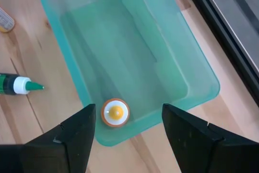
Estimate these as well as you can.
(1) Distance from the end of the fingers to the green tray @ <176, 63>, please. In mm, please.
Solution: It's 209 mm.
